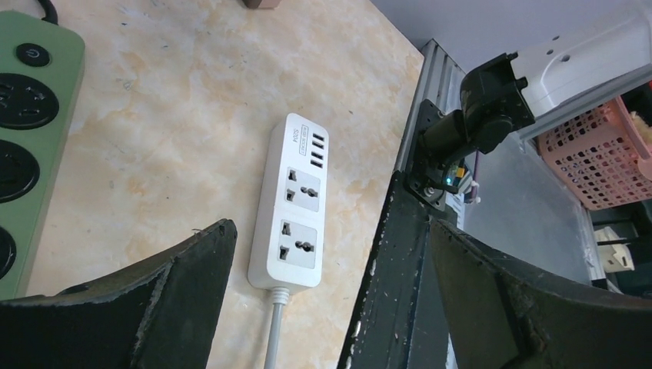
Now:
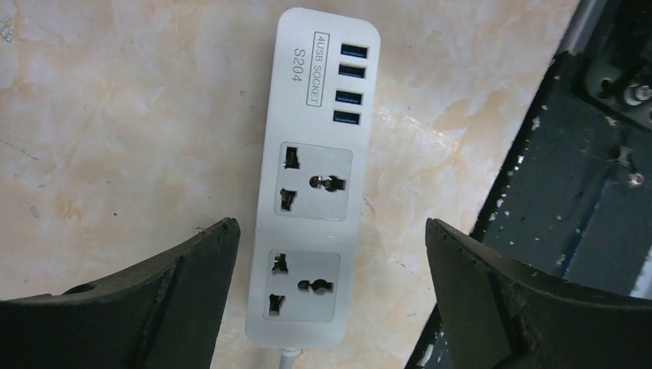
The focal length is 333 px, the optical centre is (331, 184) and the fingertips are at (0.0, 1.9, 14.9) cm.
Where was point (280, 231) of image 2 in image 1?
[286, 210]
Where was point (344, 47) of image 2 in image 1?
[314, 134]
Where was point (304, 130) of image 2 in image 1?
[298, 164]
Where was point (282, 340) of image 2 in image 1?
[287, 276]
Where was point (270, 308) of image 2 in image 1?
[280, 255]
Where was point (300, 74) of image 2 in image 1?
[296, 139]
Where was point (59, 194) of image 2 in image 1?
[132, 176]
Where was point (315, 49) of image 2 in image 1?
[302, 131]
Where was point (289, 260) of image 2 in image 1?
[291, 227]
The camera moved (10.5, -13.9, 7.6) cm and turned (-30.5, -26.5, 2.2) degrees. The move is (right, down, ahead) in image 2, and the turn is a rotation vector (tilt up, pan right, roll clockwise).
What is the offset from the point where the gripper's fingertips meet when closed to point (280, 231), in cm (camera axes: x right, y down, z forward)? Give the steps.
Same point in image 1: (286, 210)
Lens distortion: small
With the camera's turn undone = (286, 210) rotated by (30.5, 26.5, -2.2) degrees = (450, 13)
Disparity in y = 13 - 231 = -218 px
Pixels from centre = 13 - 184 = -171 px
Depth = (focal length * move down - pixels from centre * move ahead) / disparity = (333 * (-13.9) - (-171) * 7.6) / (-218) = (-4628.7 - (-1299.6)) / (-218) = -3329.1 / (-218) = 15.3 cm
Right of the camera = (x - centre x) * depth / focal length = (280 - 331) * 15.3 / 333 = -2.3 cm
Down from the camera = (y - centre y) * depth / focal length = (231 - 184) * 15.3 / 333 = 2.2 cm
Offset = (right, down, depth) - fingertips = (-2.3, 2.2, 15.3) - (0.0, 1.9, 14.9) = (-2.3, 0.3, 0.4) cm
If I closed now, would that point be between the fingertips? maybe
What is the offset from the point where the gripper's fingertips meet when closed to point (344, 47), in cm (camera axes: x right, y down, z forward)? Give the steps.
Same point in image 1: (314, 134)
Lens distortion: small
With the camera's turn undone = (314, 134) rotated by (30.5, 26.5, -2.2) degrees = (493, -112)
Disparity in y = -112 - 47 = -159 px
Pixels from centre = -112 - 184 = -296 px
Depth = (focal length * move down - pixels from centre * move ahead) / disparity = (333 * (-13.9) - (-296) * 7.6) / (-159) = (-4628.7 - (-2249.6)) / (-159) = -2379.1 / (-159) = 15.0 cm
Right of the camera = (x - centre x) * depth / focal length = (344 - 331) * 15.0 / 333 = 0.6 cm
Down from the camera = (y - centre y) * depth / focal length = (47 - 184) * 15.0 / 333 = -6.2 cm
Offset = (right, down, depth) - fingertips = (0.6, -6.2, 15.0) - (0.0, 1.9, 14.9) = (0.6, -8.1, 0.1) cm
If I closed now, would that point be between the fingertips? no
